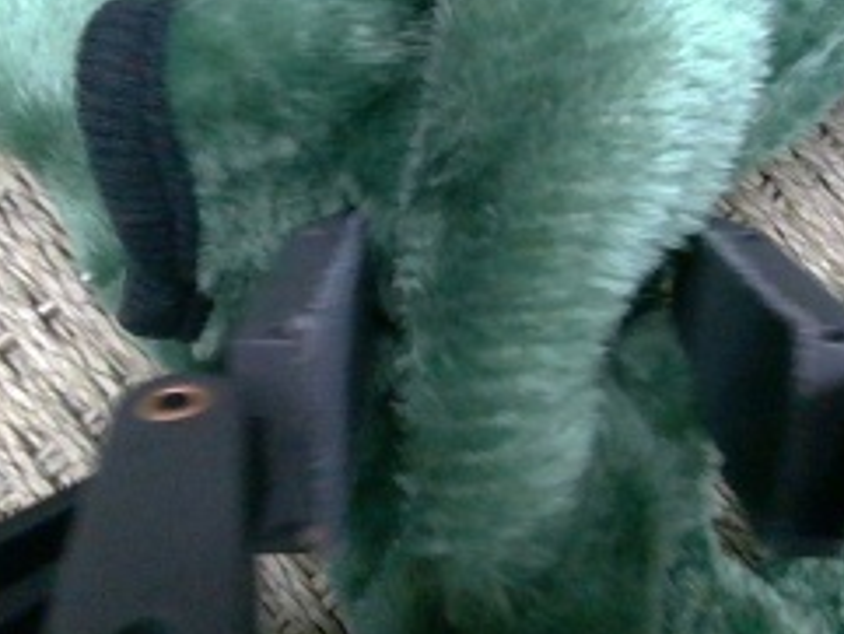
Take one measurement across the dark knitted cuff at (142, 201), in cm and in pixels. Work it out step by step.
Real span ~ 5.1 cm
Endpoints: (119, 1), (158, 339)
Span in pixels = sqrt((158 - 119)**2 + (339 - 1)**2) = 340 px
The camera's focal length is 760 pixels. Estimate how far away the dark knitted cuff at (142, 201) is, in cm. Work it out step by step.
Depth = focal length * real span / span in pixels = 760 * 5.1 / 340 = 11.4 cm
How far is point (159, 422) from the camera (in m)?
0.065
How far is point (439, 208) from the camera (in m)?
0.092
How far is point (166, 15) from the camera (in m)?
0.105
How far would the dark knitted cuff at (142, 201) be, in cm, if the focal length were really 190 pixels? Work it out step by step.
Depth = focal length * real span / span in pixels = 190 * 5.1 / 340 = 2.8 cm
